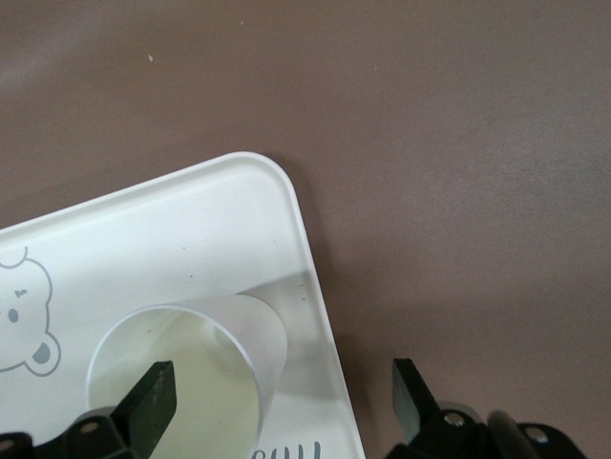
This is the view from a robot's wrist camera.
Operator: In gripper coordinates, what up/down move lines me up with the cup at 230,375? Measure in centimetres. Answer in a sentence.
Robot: The up/down offset of the cup at 230,375 from the tool axis, in the gripper's frame, is 3.4 cm down.
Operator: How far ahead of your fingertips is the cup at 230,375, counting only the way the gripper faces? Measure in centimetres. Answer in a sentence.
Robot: Along the tool axis, the cup at 230,375 sits beyond the tool tip by 5.5 cm.
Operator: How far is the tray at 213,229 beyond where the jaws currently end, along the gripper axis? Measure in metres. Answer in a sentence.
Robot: Along the gripper's pointing direction, the tray at 213,229 lies ahead of the fingertips by 0.072 m.
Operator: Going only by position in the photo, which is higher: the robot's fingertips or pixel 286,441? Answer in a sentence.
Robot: In the photo, the robot's fingertips appear higher than pixel 286,441.
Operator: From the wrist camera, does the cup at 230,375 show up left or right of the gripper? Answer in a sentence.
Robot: To center on the cup at 230,375, the arm must translate left.
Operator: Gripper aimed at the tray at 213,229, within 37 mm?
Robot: No
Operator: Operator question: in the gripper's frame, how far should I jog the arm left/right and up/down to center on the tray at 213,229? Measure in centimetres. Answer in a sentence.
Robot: The alignment correction needed for the tray at 213,229 in the tool frame is 4.7 cm to the left and 5.3 cm up.
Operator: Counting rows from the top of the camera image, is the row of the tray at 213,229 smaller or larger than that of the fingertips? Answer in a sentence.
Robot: The row number is smaller for the tray at 213,229.
